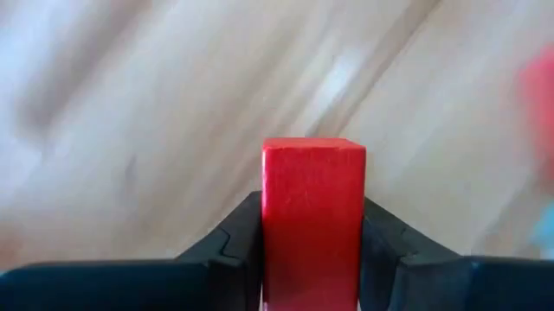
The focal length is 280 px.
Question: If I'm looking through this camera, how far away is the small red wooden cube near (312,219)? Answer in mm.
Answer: It's roughly 82mm from the lens.

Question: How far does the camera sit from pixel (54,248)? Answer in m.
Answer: I'd say 0.122m.

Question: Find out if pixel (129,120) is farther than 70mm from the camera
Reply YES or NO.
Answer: YES

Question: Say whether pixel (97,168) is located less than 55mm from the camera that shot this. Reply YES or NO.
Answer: NO

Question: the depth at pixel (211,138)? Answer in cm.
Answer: Depth: 12.3cm.

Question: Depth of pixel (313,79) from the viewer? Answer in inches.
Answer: Looks like 4.9in.

